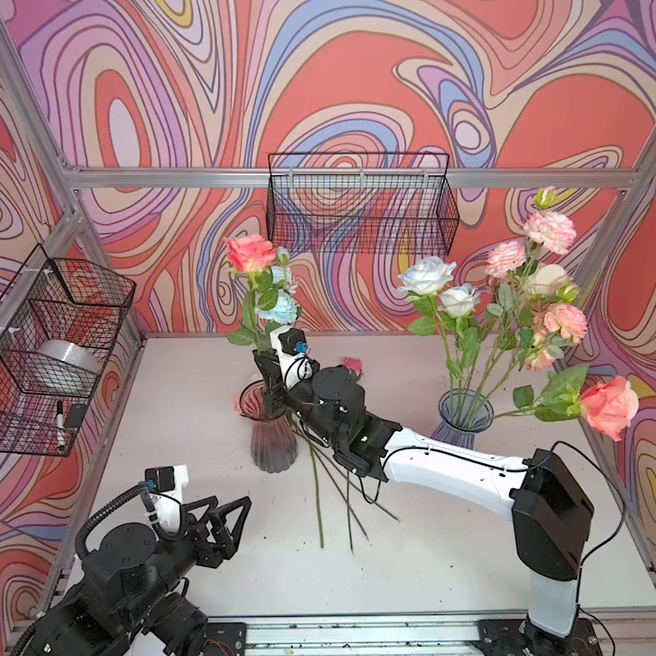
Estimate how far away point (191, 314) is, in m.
1.222
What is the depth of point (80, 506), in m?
0.959
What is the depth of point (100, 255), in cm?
103.4
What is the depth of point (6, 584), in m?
0.758
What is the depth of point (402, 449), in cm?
56.5
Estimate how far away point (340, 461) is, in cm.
61.5
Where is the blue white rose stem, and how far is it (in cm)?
(456, 304), 74.4 cm
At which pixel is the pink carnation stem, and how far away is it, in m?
(515, 261), 0.699 m
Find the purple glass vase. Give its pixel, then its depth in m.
(464, 412), 0.845 m
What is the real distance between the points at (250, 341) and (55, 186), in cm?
58.4
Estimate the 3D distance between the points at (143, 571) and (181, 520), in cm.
7.3
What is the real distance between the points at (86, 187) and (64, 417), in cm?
50.7
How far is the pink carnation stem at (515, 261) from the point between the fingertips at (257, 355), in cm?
44.7
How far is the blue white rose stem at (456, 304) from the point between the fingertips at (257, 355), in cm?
35.1
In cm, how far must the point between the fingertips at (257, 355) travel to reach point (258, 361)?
1.8
